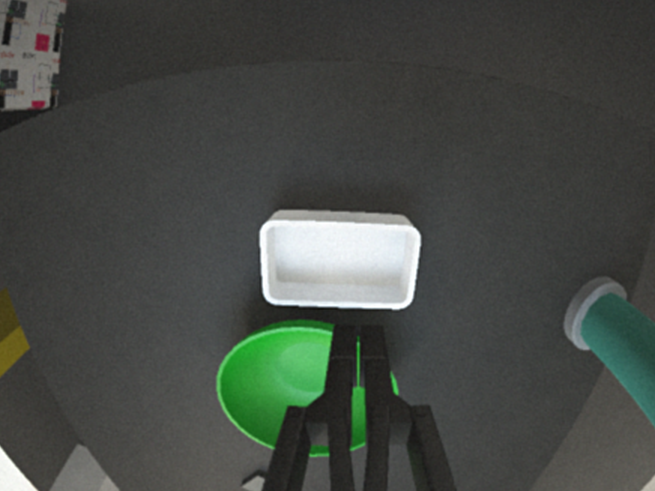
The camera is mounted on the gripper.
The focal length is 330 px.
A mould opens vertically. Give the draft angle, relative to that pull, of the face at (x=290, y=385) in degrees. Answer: approximately 86 degrees
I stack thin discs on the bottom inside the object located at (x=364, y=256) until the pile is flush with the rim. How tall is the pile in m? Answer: approximately 0.034 m
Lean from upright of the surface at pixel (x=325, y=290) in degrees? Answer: approximately 2 degrees
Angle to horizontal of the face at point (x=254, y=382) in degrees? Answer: approximately 42 degrees
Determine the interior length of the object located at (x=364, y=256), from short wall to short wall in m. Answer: approximately 0.110 m
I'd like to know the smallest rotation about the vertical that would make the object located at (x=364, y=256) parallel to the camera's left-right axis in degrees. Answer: approximately 2 degrees
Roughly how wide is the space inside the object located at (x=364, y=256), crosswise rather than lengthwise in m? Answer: approximately 0.060 m
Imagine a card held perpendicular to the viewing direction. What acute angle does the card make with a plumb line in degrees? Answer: approximately 72 degrees
